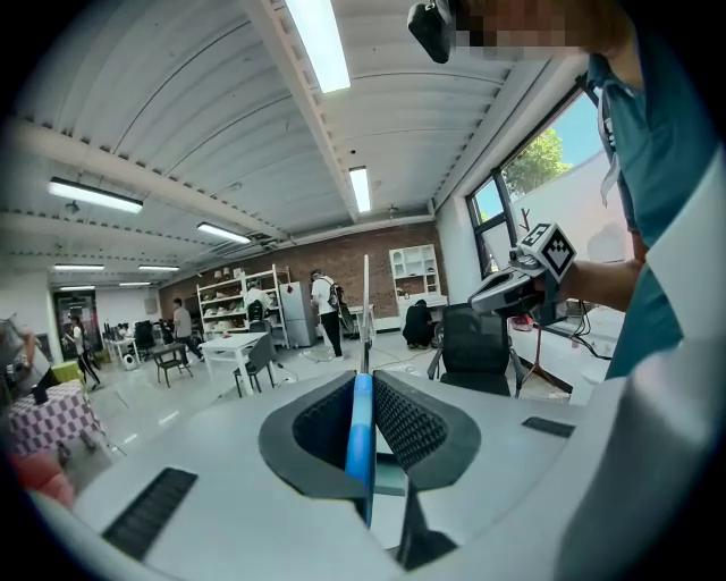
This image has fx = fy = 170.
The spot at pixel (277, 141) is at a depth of 207 centimetres.
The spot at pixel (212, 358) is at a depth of 262 centimetres.
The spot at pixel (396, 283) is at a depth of 594 centimetres.
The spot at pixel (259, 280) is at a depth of 634 centimetres.
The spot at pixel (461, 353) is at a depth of 169 centimetres.
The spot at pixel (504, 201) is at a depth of 274 centimetres.
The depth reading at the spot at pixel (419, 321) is 413 centimetres.
